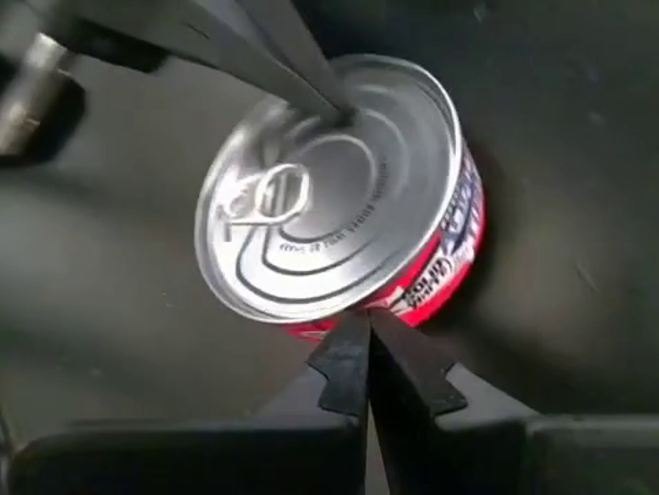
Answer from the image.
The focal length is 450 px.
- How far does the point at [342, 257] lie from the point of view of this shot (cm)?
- About 12.6 cm.
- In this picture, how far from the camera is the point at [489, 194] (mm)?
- I'd estimate 147 mm.
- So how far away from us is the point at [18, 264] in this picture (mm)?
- Roughly 305 mm from the viewpoint.
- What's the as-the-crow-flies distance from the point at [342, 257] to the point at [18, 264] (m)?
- Best guess: 0.284 m.
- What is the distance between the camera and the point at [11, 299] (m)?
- The camera is 0.303 m from the point at [11, 299].
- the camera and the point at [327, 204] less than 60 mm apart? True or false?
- false
